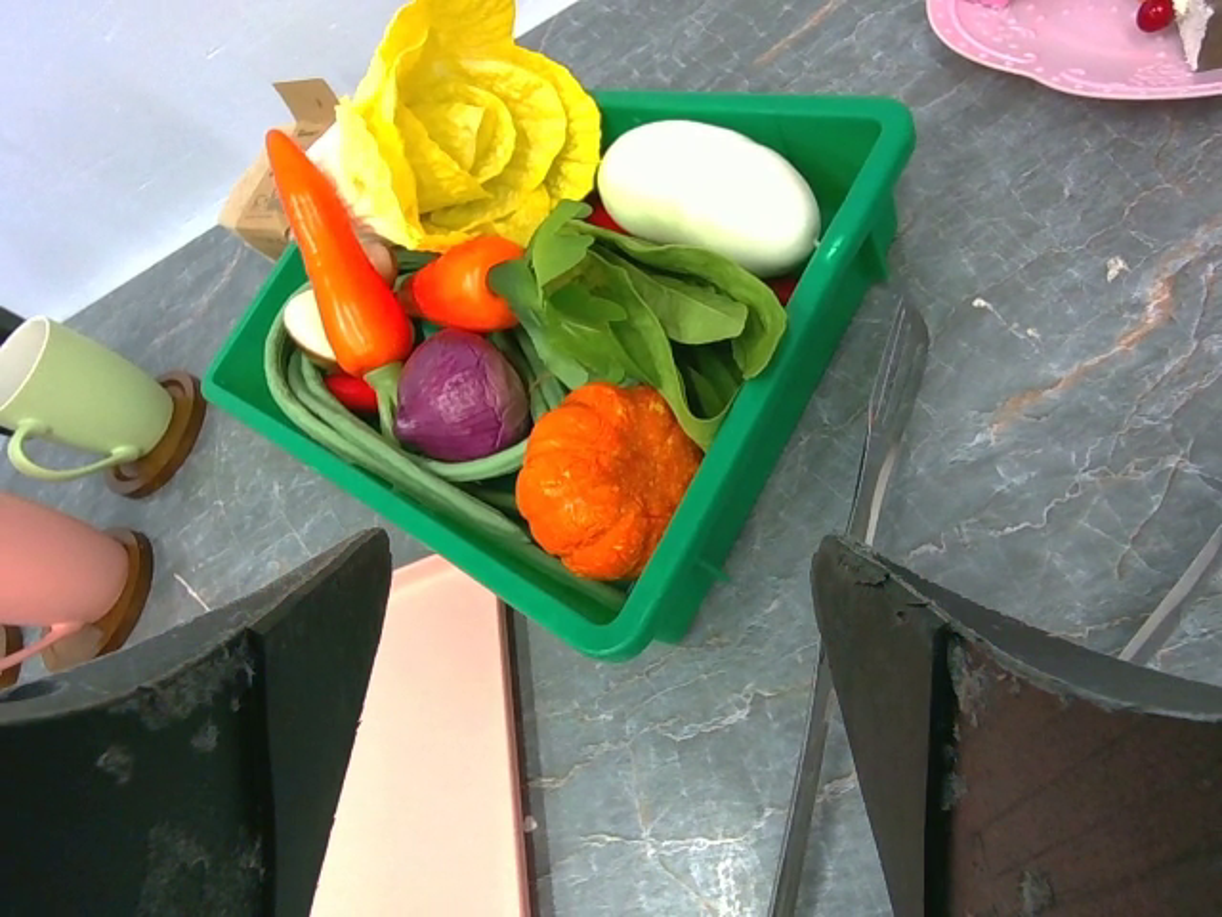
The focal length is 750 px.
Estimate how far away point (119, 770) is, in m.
0.068
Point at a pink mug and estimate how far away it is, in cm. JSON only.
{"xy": [69, 574], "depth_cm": 49.2}
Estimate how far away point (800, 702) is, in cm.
28.2
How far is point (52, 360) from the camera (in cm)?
50.7
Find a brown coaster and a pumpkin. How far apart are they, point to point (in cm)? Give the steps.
Brown coaster: pixel (138, 478), depth ≈ 57.3 cm
Pumpkin: pixel (608, 467), depth ≈ 27.7 cm
Difference in the image plane ≈ 36.3 cm
Depth difference = 57.3 − 27.7 = 29.6 cm
Straight-line distance = √(difference in the image plane² + depth difference²) = √(36.3² + 29.6²) = 46.8 cm
